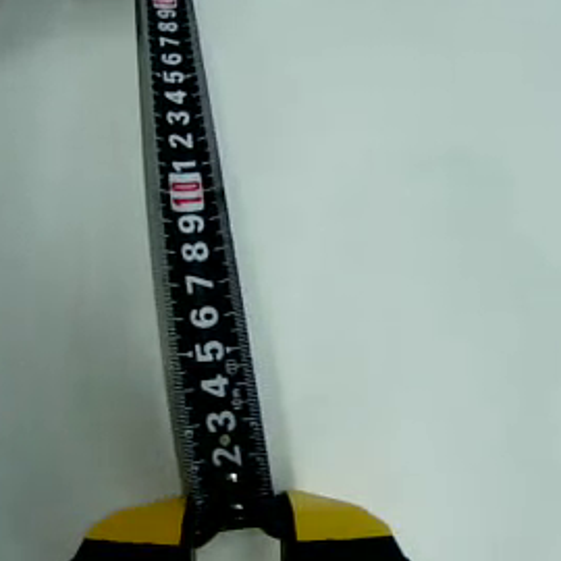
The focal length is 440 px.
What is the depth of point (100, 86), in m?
0.162
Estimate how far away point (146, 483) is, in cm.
13.0
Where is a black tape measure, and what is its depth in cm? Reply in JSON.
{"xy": [204, 331], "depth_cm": 12.4}
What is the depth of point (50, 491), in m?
0.130
